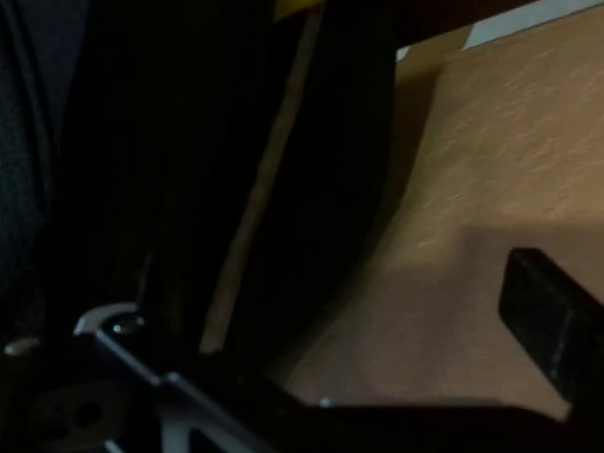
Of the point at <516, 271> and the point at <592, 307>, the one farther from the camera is the point at <516, 271>.
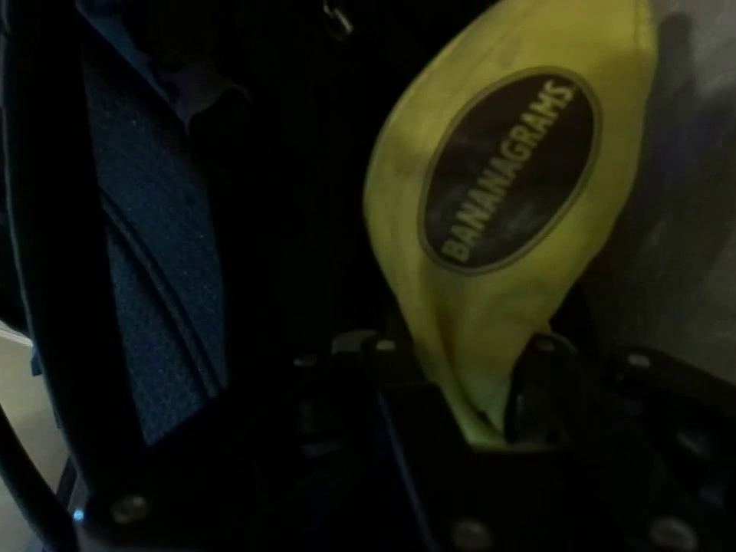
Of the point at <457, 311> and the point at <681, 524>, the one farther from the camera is the point at <457, 311>.
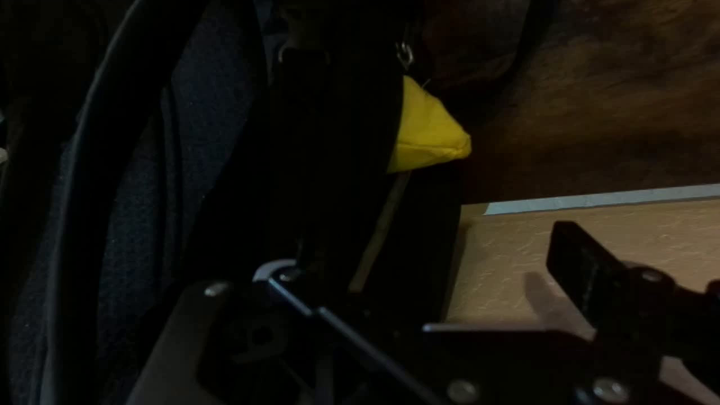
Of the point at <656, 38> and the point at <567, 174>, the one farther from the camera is the point at <567, 174>.
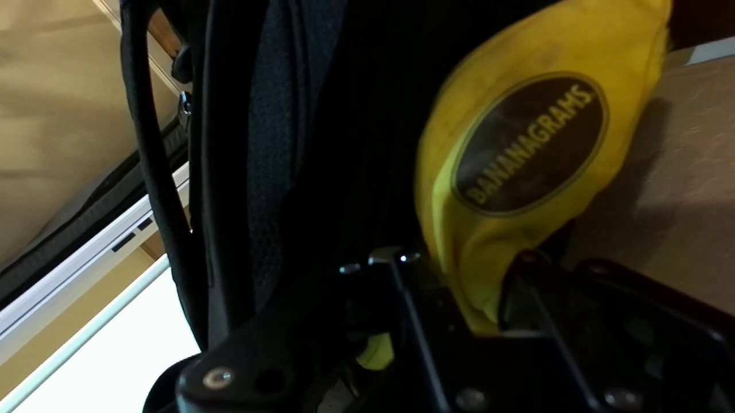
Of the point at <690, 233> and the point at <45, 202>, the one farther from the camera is the point at <45, 202>.
